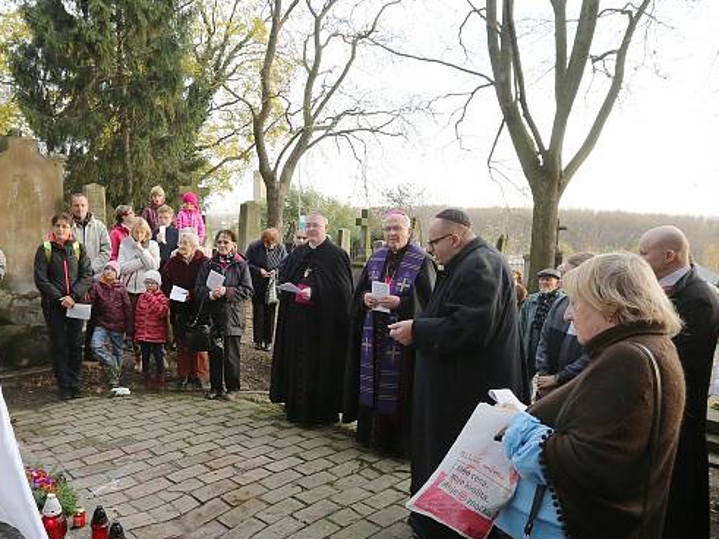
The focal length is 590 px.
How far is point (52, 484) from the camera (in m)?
3.414
